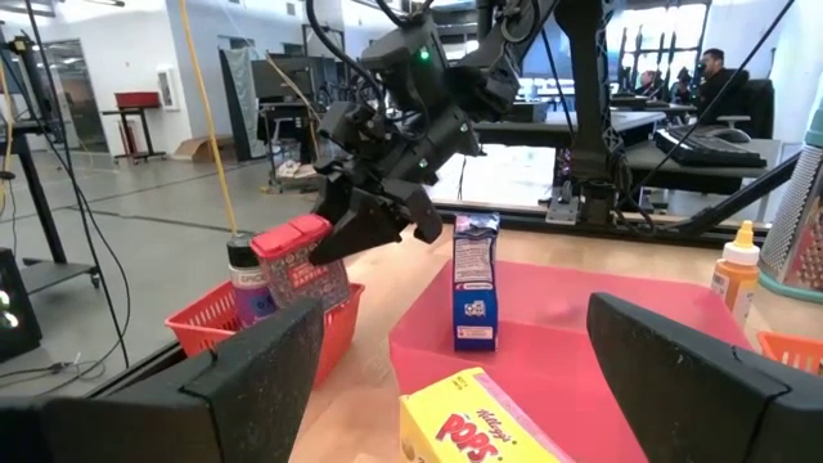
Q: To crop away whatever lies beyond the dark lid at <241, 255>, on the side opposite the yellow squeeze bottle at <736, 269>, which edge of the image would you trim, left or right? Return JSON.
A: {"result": "left"}
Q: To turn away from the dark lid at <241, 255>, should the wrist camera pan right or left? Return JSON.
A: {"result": "right"}
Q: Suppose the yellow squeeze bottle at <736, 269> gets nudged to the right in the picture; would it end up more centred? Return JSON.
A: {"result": "no"}
